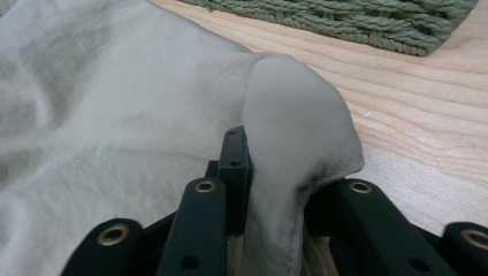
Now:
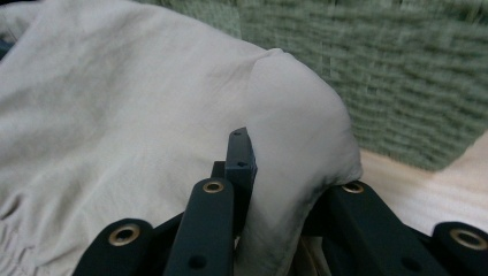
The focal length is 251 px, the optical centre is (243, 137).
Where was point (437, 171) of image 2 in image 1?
[428, 55]
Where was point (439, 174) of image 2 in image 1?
[430, 57]
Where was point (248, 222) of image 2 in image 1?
on the gripper
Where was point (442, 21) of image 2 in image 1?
out of view
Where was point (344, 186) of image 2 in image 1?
on the gripper
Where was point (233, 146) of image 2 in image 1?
on the gripper
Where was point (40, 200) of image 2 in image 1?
out of view
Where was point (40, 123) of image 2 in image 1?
out of view
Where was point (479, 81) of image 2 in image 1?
out of view
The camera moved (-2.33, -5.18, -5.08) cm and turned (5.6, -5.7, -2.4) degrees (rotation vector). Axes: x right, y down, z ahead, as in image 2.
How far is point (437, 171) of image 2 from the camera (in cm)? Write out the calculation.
In image 1: (428, 55)
Lens distortion: small
With the camera's turn undone = (428, 55) rotated by (-5.6, 5.7, 2.4) degrees = (467, 84)
Disparity in y = 84 − 171 = -87 px
Pixels from centre = 84 − 137 = -53 px
Depth = (focal length × move down − pixels from centre × move ahead) / disparity = (251 × (-5.18) − (-53) × (-5.08)) / (-87) = (-1300.18 − 269.24) / (-87) = -1569.42 / (-87) = 18.0 cm
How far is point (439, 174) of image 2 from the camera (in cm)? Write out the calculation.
In image 1: (430, 57)
Lens distortion: small
With the camera's turn undone = (430, 57) rotated by (-5.6, 5.7, 2.4) degrees = (469, 87)
Disparity in y = 87 − 174 = -87 px
Pixels from centre = 87 − 137 = -50 px
Depth = (focal length × move down − pixels from centre × move ahead) / disparity = (251 × (-5.18) − (-50) × (-5.08)) / (-87) = (-1300.18 − 254) / (-87) = -1554.18 / (-87) = 17.9 cm
